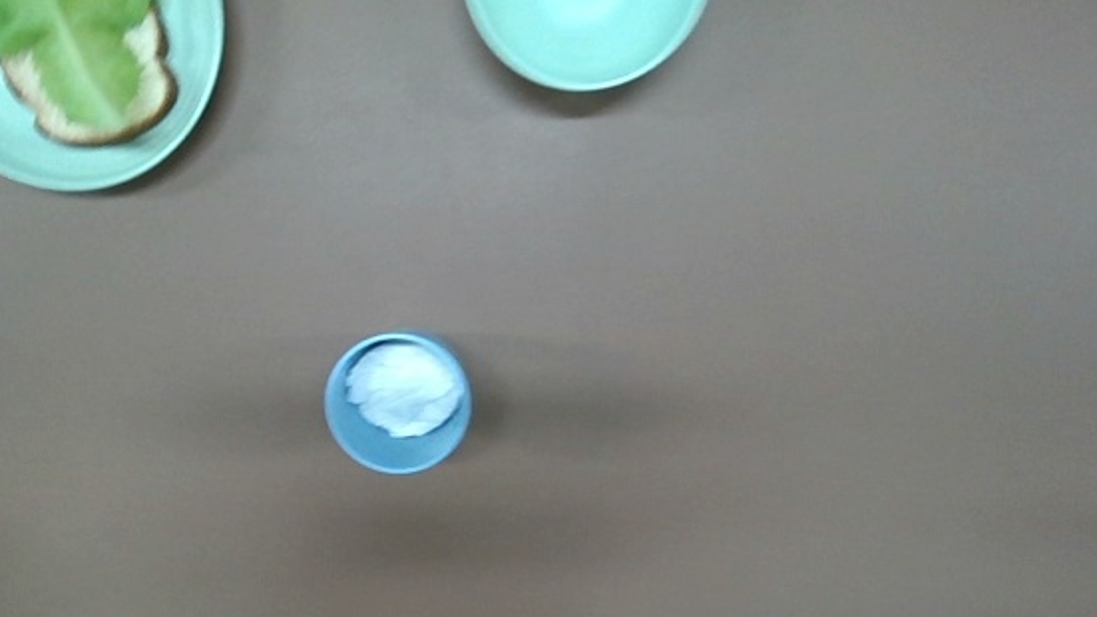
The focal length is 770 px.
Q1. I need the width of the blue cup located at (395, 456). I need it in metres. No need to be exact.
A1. 0.09 metres

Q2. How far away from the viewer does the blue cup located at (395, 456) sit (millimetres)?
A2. 488 millimetres

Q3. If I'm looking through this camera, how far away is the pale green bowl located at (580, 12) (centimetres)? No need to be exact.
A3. 46 centimetres

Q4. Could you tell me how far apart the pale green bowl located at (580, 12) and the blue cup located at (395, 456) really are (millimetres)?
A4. 293 millimetres

